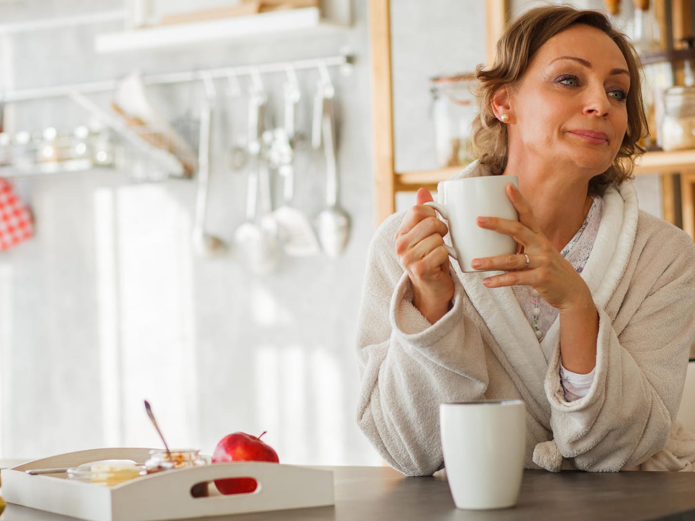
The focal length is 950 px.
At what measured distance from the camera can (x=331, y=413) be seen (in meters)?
3.21

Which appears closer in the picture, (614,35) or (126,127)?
(614,35)

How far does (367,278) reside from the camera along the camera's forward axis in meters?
1.37

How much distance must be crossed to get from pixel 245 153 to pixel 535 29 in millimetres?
1955

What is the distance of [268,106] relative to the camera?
128 inches

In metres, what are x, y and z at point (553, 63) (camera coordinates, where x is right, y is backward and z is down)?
(0.30, -1.38, -0.29)

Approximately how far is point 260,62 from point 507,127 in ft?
6.22

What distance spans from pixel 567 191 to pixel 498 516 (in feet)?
2.34

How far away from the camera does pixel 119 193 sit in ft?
11.4

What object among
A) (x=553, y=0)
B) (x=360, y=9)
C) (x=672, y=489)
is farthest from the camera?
(x=360, y=9)

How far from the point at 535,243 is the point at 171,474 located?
458 millimetres

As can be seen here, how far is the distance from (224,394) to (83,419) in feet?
1.99

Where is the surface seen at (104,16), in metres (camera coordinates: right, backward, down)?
(-0.90, -3.52, -0.90)

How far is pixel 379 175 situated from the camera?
7.31 ft

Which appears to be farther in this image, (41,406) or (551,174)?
(41,406)

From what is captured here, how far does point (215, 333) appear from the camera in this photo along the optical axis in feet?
11.0

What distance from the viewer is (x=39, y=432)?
362 centimetres

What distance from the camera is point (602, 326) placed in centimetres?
114

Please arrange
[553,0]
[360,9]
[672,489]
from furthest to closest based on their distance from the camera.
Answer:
1. [360,9]
2. [553,0]
3. [672,489]

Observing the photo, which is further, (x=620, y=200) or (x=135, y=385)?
(x=135, y=385)

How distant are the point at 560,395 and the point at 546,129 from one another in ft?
1.30

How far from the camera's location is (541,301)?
138 centimetres

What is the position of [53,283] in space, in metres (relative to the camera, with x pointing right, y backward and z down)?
(-1.11, -3.61, 0.09)
